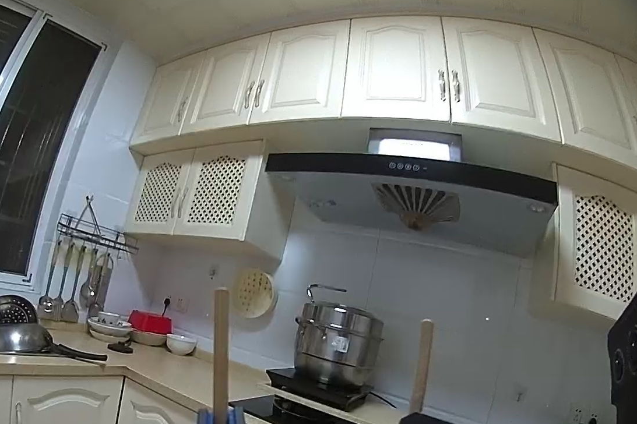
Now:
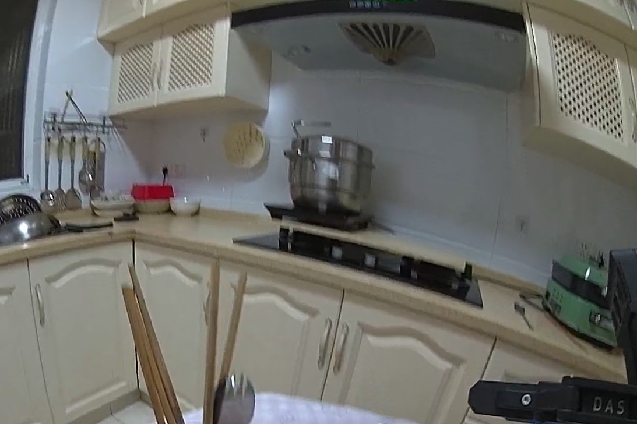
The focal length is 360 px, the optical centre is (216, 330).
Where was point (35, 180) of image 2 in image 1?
[37, 281]
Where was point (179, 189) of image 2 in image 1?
[178, 325]
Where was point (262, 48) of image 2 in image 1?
[288, 194]
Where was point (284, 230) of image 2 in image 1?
[280, 399]
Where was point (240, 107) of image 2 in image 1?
[255, 253]
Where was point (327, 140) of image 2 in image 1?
[341, 309]
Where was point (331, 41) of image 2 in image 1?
[359, 198]
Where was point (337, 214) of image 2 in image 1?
[338, 390]
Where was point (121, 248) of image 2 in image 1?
[111, 384]
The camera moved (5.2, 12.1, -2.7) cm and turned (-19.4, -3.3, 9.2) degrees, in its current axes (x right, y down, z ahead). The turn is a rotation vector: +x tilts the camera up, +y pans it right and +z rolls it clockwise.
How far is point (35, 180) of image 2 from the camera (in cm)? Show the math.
Match in image 1: (37, 281)
Lens distortion: too large to triangulate
Estimated depth ≈ 145.1 cm
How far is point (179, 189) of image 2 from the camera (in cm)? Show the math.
Match in image 1: (178, 325)
Lens distortion: too large to triangulate
Estimated depth ≈ 183.7 cm
